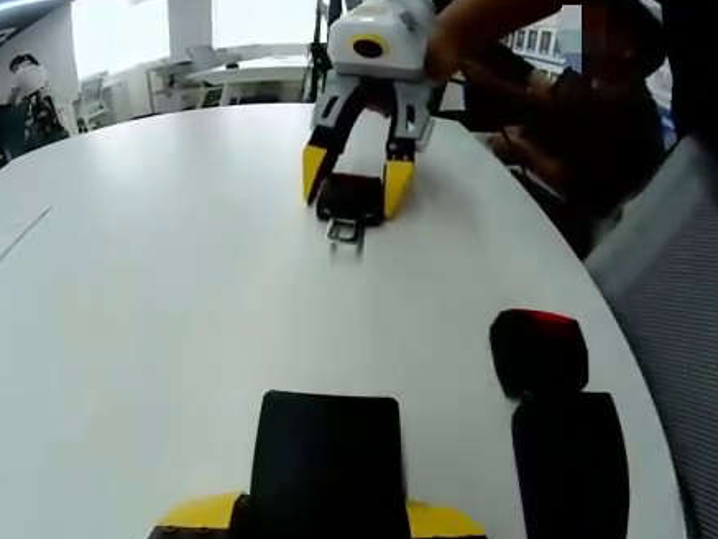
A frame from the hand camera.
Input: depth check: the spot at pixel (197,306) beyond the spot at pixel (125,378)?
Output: Yes
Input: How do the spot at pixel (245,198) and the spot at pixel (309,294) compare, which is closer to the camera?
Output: spot at pixel (309,294)
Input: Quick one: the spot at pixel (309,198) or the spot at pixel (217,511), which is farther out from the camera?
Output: spot at pixel (309,198)
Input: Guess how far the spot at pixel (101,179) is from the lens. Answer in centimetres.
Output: 34.6
